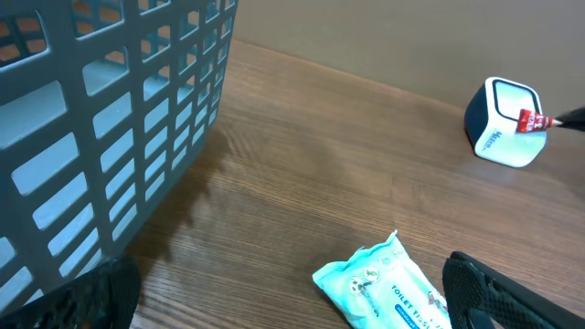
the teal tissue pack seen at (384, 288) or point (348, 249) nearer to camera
The teal tissue pack seen at (384, 288), it seems.

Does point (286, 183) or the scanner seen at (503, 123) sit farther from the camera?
The scanner seen at (503, 123), I'd say.

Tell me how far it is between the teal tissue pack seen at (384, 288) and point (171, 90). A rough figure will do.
Looks like 202 millimeters.

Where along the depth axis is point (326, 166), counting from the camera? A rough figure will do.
Depth: 363 millimeters.

